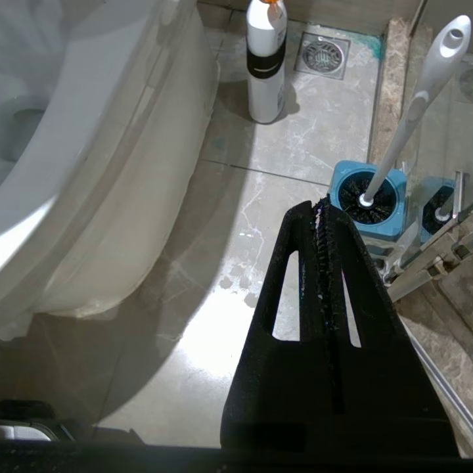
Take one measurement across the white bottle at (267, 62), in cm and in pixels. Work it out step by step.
Actual size ~ 5.9 cm
Edge pixels: (246, 62), (284, 62)
Size in the image = 284 - 246 = 38 px
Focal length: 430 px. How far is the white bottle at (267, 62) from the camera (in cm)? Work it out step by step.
Distance = focal length * actual size / size in the image = 430 * 5.9 / 38 = 66.8 cm
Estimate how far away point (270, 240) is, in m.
0.72
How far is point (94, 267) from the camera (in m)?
0.55
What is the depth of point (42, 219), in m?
0.30
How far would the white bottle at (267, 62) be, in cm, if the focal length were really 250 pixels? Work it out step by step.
Distance = focal length * actual size / size in the image = 250 * 5.9 / 38 = 38.8 cm
